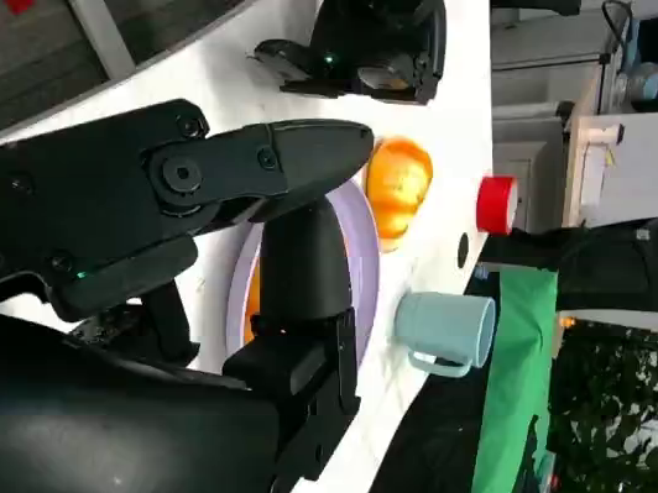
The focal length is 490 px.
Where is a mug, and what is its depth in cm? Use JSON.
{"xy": [445, 326], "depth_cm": 52.7}
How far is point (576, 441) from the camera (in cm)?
412.4
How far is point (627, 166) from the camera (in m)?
1.907
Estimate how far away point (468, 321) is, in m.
0.516
